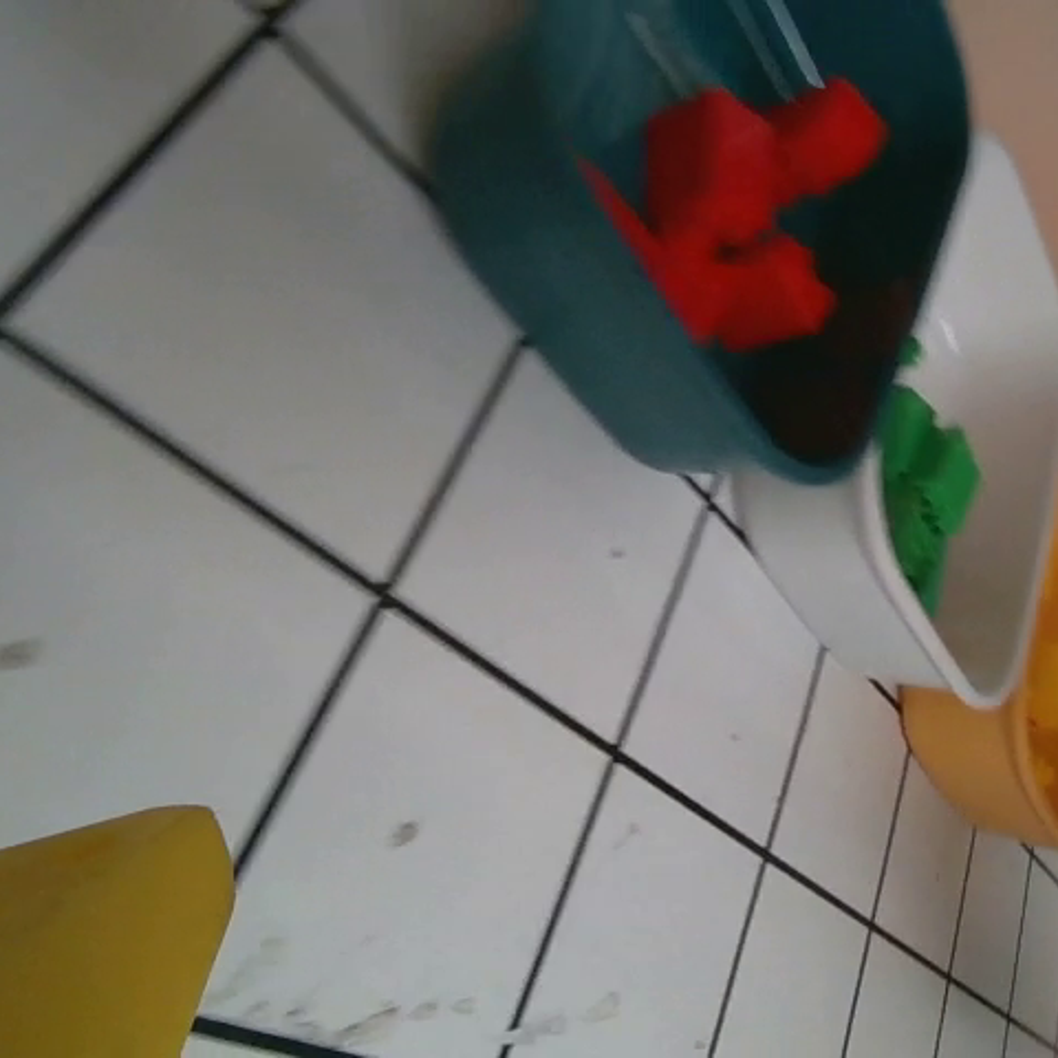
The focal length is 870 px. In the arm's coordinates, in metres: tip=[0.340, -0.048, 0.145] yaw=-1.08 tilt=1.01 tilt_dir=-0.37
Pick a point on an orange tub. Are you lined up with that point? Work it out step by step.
Orange tub: pixel (984, 759)
Spot straight below the gripper: (156, 750)
Offset right in the picture ≈ 0.340 m
Offset up in the picture ≈ -0.033 m
Picture right, in the arm's axes = (cos(yaw), sin(yaw)) = (cos(-1.08), sin(-1.08)) = (0.471, -0.882)
Picture up, in the arm's axes = (-sin(yaw), cos(yaw)) = (0.882, 0.471)
Move = offset right × picture right + offset up × picture up = 0.340 × (0.471, -0.882) + (-0.033) × (0.882, 0.471) = (0.131, -0.315) m
Target = tip + move = (0.340, -0.048) + (0.131, -0.315) = (0.471, -0.363) m
Distance to move = √(0.131² + (-0.315)²) = 0.341 m
Lined up (within 0.02 m)? 0.341 ≥ 0.02, so no
